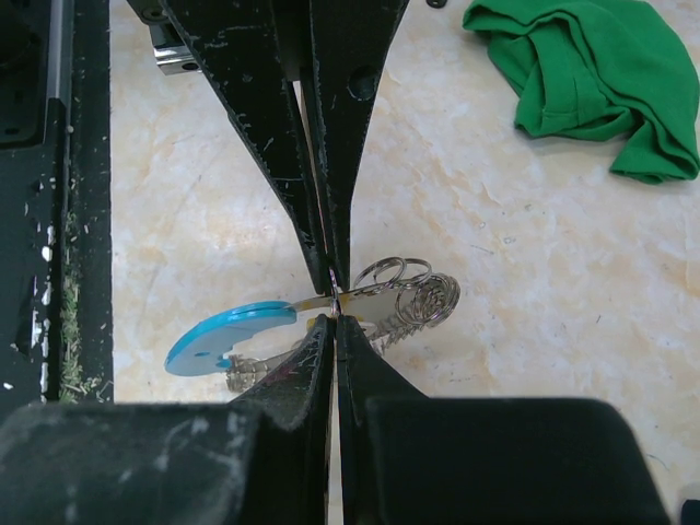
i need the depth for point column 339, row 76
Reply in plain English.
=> Depth: 9.8 cm.
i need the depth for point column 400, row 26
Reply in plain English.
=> Depth: 42.8 cm.
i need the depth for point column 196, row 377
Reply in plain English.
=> Depth: 29.3 cm.
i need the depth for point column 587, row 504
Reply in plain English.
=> Depth: 3.0 cm.
